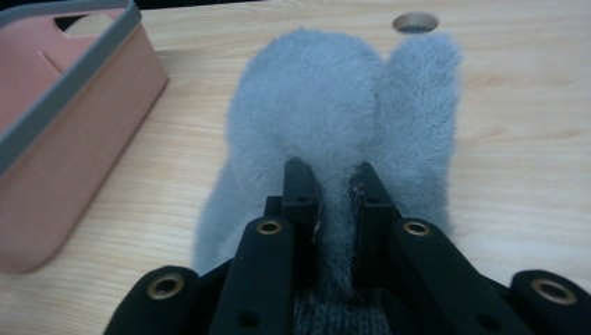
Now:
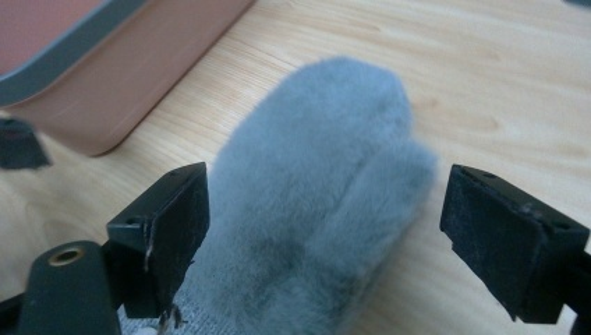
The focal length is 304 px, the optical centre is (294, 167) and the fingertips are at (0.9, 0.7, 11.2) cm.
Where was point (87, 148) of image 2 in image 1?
[22, 262]
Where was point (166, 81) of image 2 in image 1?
[98, 174]
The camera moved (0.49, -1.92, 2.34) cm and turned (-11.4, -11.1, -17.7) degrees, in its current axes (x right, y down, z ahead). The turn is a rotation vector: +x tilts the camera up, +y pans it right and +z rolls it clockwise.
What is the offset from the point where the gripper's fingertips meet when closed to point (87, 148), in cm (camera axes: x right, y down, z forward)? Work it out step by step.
Match in image 1: (22, 262)
Lens distortion: small
Without the rotation = (22, 262) rotated by (11.4, 11.1, 17.7) degrees = (111, 126)
Parallax in x = 111 - 87 = 24 px
Pixels from centre = 111 - 294 = -183 px
Depth = (focal length * move right - pixels from centre * move ahead) / parallax = (304 * 0.49 - (-183) * 2.34) / 24 = (148.96 - (-428.22)) / 24 = 577.18 / 24 = 24.0 cm
Right of the camera ~ -16.6 cm
Down from the camera ~ -1.5 cm
Offset = (right, down, depth) - fingertips = (-16.6, -1.5, 24.0) - (0.9, 0.7, 11.2) = (-17.5, -2.2, 12.8) cm
Between the fingers? no
